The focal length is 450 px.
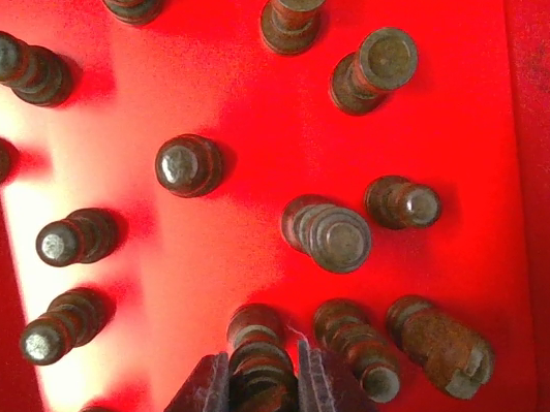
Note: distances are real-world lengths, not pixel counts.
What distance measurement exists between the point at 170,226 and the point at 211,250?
14 millimetres

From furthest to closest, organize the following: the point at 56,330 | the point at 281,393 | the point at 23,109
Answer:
the point at 23,109 → the point at 56,330 → the point at 281,393

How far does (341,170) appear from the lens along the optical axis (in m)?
0.132

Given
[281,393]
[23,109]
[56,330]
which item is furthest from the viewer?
[23,109]

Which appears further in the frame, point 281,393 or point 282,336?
point 282,336

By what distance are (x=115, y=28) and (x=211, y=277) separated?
0.252 ft

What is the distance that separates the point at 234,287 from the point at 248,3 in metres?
0.083

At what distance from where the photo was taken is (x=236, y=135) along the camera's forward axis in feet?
0.426

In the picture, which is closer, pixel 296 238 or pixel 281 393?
pixel 281 393

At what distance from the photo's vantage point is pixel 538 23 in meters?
0.118

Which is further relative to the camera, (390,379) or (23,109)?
(23,109)

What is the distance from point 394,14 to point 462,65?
25 mm

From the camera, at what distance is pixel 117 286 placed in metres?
0.130

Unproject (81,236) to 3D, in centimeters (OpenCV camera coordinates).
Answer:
(-4.7, 0.8, 10.6)

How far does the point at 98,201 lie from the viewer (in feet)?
0.421

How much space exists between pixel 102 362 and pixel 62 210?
4.7 centimetres

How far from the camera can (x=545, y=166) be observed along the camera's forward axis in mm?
123

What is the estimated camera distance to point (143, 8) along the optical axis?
11.9 centimetres

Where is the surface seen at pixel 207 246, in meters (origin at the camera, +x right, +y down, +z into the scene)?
(-0.020, 0.012, 0.131)

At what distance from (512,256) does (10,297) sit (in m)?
0.151

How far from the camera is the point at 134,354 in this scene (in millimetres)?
131

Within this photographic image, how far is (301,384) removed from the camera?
7.4cm

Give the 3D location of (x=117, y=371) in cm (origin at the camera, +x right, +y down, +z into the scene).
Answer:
(-4.8, 5.0, 13.1)
